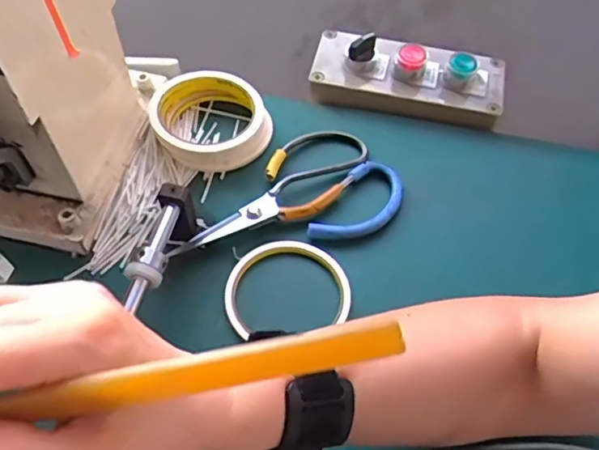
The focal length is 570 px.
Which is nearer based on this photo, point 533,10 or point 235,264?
point 235,264

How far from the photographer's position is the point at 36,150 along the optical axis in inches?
15.42

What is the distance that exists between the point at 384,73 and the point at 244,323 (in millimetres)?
272

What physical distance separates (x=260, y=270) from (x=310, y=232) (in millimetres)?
49

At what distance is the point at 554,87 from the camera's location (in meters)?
1.042

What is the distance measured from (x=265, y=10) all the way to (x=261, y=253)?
3.248ft

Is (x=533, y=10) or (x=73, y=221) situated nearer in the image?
(x=73, y=221)

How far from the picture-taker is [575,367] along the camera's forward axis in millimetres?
289

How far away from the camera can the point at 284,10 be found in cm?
123.9

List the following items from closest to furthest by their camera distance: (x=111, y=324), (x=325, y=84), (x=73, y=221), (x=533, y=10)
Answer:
(x=111, y=324) < (x=73, y=221) < (x=325, y=84) < (x=533, y=10)

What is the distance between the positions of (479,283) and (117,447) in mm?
496

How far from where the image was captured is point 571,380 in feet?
0.952

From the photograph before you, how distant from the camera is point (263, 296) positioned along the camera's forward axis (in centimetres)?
41.9

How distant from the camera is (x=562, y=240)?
0.563m

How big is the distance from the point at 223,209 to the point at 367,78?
0.189 meters

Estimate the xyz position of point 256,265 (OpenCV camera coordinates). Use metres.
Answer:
(-0.033, 0.031, 0.430)

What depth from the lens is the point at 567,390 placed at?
292 millimetres

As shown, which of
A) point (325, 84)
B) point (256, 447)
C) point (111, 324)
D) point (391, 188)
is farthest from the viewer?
point (325, 84)

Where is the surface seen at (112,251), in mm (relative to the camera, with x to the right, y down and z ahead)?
(-140, 20, 426)

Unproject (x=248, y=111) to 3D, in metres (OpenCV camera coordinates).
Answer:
(-0.046, -0.102, 0.508)

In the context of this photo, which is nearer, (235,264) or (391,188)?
(235,264)

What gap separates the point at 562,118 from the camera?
1.148m

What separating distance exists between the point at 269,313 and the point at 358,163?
0.506 feet
